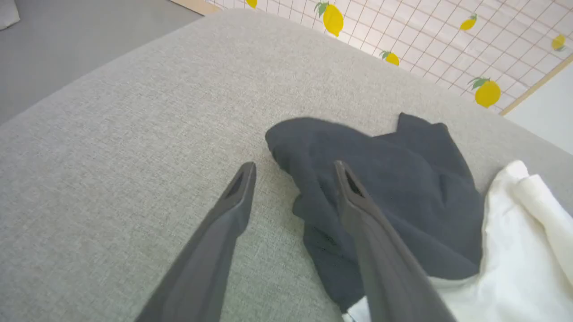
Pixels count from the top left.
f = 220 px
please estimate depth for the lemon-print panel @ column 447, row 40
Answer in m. 0.670 m.
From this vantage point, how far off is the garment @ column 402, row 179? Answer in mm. 175 mm.
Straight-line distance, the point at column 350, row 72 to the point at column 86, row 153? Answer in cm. 28.3 cm.
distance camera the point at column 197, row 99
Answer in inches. 8.1 in.
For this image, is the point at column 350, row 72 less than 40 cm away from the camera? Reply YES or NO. YES.
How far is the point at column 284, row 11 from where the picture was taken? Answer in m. 0.824 m.
